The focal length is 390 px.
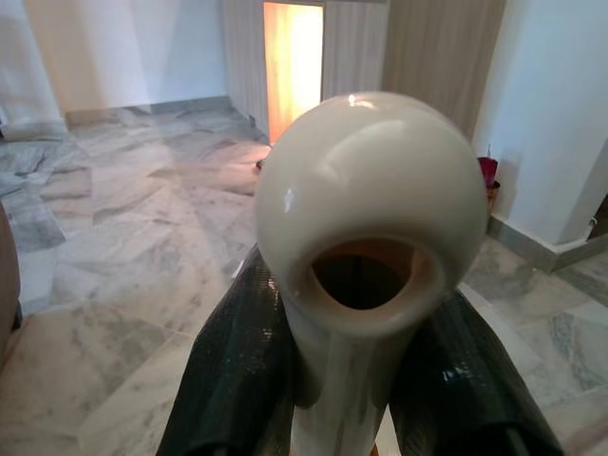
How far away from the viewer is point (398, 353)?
61mm

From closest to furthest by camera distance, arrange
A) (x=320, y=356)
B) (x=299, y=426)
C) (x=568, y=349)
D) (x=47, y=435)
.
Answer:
(x=320, y=356)
(x=299, y=426)
(x=47, y=435)
(x=568, y=349)

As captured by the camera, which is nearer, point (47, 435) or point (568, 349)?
point (47, 435)

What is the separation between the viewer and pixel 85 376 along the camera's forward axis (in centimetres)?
92.1

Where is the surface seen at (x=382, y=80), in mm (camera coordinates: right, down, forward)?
(221, -437, 1148)

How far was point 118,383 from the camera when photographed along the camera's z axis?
2.986 feet

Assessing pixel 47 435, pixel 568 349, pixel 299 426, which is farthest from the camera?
pixel 568 349

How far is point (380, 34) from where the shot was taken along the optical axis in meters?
1.105

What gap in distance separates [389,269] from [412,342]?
0.53 inches

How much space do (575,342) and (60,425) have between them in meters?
1.267

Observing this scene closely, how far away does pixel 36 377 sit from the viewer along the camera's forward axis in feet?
3.001

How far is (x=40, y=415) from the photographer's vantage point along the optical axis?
0.851m

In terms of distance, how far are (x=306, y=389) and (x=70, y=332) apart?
117.0cm

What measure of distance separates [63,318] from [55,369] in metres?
0.172

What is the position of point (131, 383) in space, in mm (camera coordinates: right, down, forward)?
(-418, 370, 911)

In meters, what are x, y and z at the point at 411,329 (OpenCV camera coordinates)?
(0.016, 0.015, 0.058)

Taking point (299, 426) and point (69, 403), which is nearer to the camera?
point (299, 426)

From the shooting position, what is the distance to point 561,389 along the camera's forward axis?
0.913 meters

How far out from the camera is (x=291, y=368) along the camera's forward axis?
63 millimetres

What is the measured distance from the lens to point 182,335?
1026 mm

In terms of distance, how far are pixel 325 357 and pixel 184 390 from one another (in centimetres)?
2.2

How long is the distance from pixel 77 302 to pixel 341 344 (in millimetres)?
1271

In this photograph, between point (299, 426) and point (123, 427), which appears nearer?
point (299, 426)
